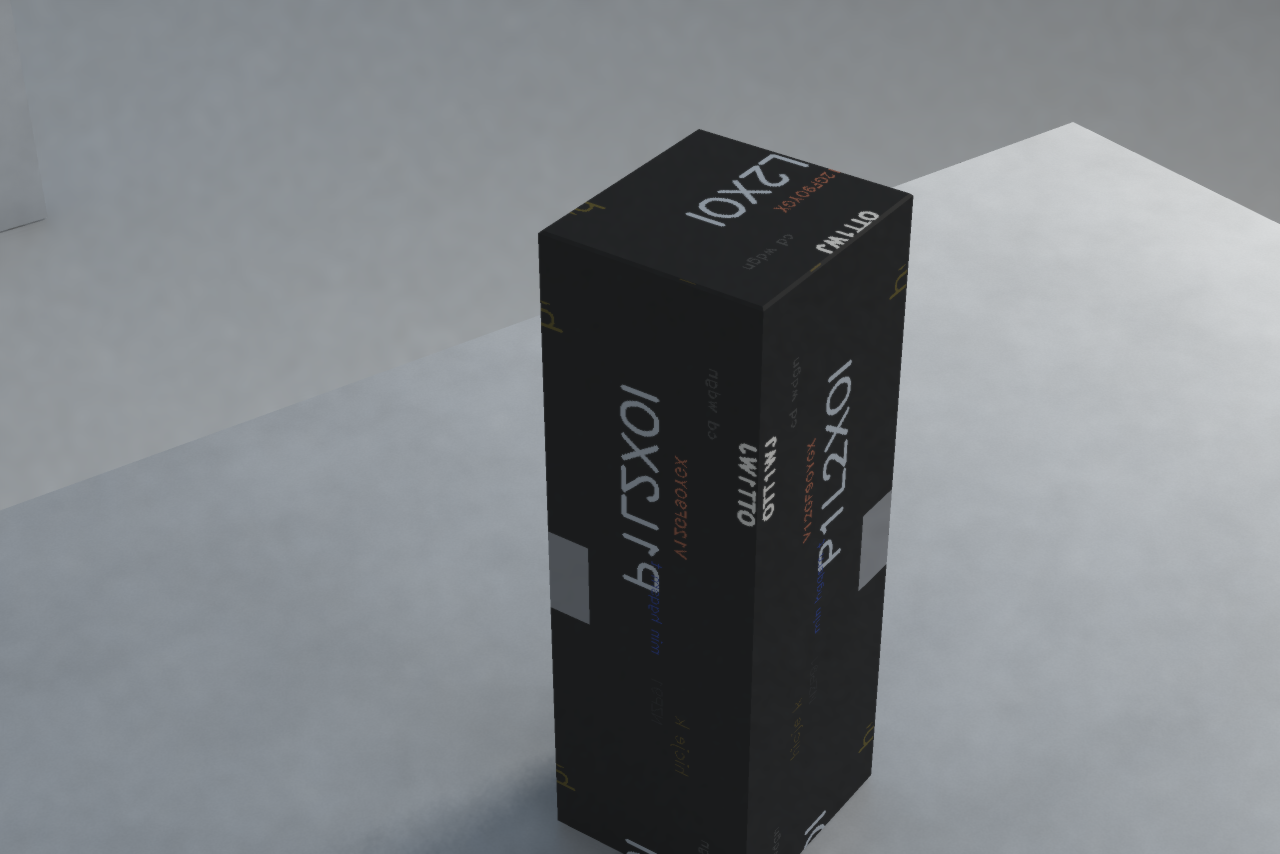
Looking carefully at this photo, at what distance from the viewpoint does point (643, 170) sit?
23.22 inches

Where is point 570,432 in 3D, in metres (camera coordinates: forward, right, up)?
(0.590, -0.019, -0.001)

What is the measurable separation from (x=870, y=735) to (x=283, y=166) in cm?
201.4

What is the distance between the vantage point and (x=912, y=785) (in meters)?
0.690

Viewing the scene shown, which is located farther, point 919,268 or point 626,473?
point 919,268

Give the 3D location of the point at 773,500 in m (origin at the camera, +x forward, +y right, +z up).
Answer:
(0.568, 0.035, -0.019)

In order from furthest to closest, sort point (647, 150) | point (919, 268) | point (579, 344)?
point (647, 150) → point (919, 268) → point (579, 344)

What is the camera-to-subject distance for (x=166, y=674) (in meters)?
0.736

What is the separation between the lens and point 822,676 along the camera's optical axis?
634 mm

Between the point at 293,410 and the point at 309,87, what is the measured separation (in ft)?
6.464

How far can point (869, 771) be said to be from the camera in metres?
0.690

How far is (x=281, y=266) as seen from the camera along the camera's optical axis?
2.394 metres

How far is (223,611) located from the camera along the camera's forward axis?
764 mm

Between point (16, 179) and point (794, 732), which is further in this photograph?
point (16, 179)

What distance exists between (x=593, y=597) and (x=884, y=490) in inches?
3.49

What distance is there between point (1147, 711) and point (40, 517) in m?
0.402

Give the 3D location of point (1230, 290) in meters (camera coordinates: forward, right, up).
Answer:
(0.945, 0.254, 0.059)

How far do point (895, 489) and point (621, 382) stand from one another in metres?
0.275

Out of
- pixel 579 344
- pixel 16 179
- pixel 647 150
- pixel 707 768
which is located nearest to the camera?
pixel 579 344

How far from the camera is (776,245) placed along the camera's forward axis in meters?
0.555

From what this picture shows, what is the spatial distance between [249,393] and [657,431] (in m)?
1.658

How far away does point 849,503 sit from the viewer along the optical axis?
0.610 metres

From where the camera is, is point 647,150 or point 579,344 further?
point 647,150
